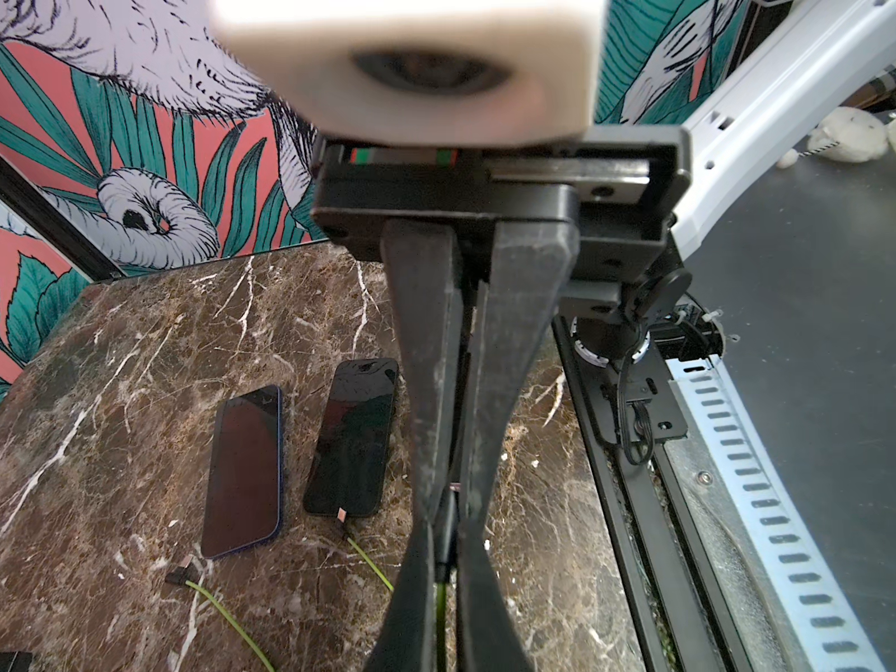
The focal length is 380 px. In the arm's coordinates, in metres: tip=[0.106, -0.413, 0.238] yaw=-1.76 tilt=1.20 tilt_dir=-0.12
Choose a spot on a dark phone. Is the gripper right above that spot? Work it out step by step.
Dark phone: at (345, 484)
Spot straight below the gripper: (510, 627)
Offset right in the picture ≈ -0.134 m
Offset up in the picture ≈ 0.099 m
Picture right, in the arm's axes = (cos(yaw), sin(yaw)) = (cos(-1.76), sin(-1.76)) = (-0.188, -0.982)
Picture up, in the arm's axes = (-sin(yaw), cos(yaw)) = (0.982, -0.188)
Move = offset right * picture right + offset up * picture up = -0.134 * (-0.188, -0.982) + 0.099 * (0.982, -0.188) = (0.122, 0.113) m
Target = tip + move = (0.106, -0.413) + (0.122, 0.113) = (0.228, -0.300) m
Length of the move = sqrt(0.122^2 + 0.113^2) = 0.166 m
Lined up (within 0.02 m)? 0.166 >= 0.02, so no
